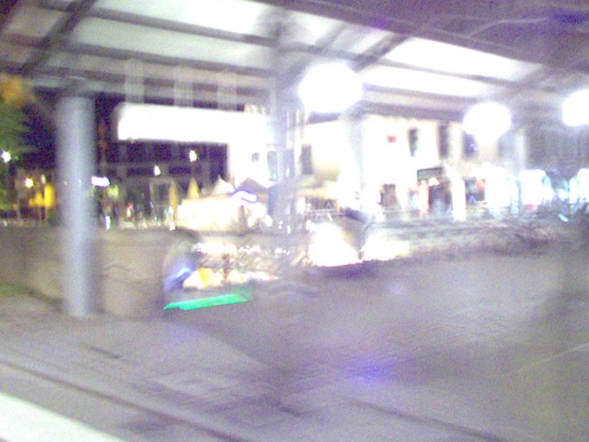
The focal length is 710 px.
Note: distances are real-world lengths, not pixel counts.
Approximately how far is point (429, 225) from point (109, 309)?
26.1 feet

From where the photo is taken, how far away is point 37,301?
987cm

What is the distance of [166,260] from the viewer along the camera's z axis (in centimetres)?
896

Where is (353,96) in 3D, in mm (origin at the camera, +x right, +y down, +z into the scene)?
(1289, -2591, 15133)

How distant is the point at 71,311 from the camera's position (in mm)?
9232

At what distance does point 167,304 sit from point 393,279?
3.87 meters

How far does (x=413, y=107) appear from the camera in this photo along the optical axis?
16.6 metres

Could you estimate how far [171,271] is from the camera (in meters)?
8.99

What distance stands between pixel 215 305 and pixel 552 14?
6436 mm

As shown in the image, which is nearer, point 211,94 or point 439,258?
point 211,94

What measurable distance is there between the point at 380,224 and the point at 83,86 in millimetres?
30262

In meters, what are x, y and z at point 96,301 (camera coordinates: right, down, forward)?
(-2.60, 1.04, 9.61)

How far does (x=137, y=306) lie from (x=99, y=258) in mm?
1139

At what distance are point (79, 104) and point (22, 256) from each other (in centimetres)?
337

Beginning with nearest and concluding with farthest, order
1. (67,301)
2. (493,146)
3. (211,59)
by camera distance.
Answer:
(67,301), (211,59), (493,146)

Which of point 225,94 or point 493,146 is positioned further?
point 493,146

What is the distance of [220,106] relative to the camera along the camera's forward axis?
11.9 metres

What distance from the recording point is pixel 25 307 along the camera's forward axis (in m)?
9.74

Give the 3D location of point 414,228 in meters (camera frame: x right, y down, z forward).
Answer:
(2.41, 0.14, 13.86)

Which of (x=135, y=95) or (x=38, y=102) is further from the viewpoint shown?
(x=135, y=95)

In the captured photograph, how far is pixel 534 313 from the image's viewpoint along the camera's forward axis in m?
8.02

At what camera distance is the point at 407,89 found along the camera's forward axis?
15044 millimetres

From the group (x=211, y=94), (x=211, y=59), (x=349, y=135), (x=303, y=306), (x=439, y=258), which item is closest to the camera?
(x=303, y=306)
